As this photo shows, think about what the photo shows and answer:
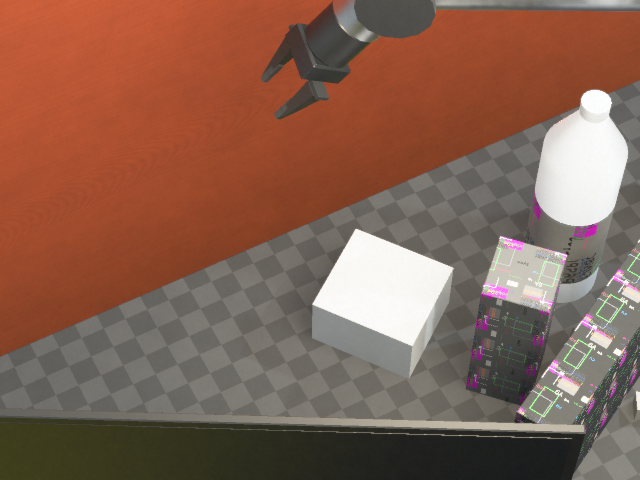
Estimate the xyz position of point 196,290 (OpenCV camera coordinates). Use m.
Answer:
(-0.142, 0.058, 1.913)

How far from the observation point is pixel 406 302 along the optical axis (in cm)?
181.9

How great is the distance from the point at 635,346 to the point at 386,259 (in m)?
0.302

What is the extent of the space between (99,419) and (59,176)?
0.926 meters

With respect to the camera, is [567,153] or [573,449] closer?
[573,449]

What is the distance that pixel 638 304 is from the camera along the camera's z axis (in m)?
1.673

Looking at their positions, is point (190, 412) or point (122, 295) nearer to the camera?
point (190, 412)

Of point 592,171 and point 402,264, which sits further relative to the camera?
point 402,264

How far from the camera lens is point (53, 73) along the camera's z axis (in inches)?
79.31

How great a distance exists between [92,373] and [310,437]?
60.0 centimetres

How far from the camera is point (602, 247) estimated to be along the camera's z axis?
1.848m

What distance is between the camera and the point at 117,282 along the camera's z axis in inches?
95.73

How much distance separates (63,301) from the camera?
7.876 feet

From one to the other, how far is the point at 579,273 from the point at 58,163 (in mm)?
705

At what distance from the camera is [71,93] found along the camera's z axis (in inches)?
81.06

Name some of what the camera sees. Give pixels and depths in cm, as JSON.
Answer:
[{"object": "box", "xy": [381, 303], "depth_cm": 181.8}]

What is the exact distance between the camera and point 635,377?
1826mm

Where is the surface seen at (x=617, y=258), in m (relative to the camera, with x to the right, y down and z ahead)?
(0.346, 0.022, 1.941)
